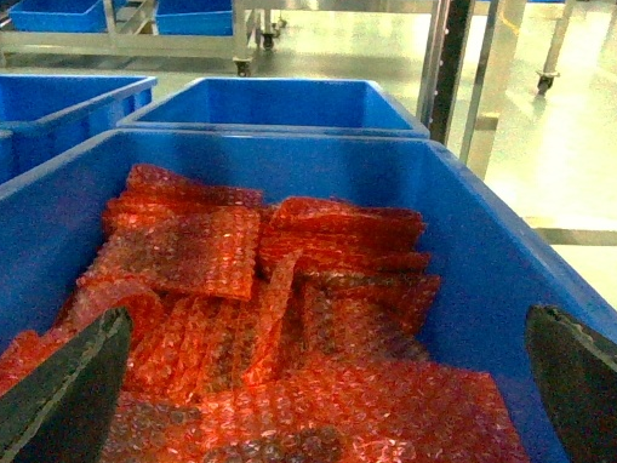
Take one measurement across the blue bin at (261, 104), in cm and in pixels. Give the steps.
Physical size ≈ 34.4 cm
Edge pixels: (157, 101), (406, 109)
Size in pixels = √((406 - 157)² + (109 - 101)²) = 249 px
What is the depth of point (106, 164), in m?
0.47
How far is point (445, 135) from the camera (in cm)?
78.8
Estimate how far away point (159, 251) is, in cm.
40.5
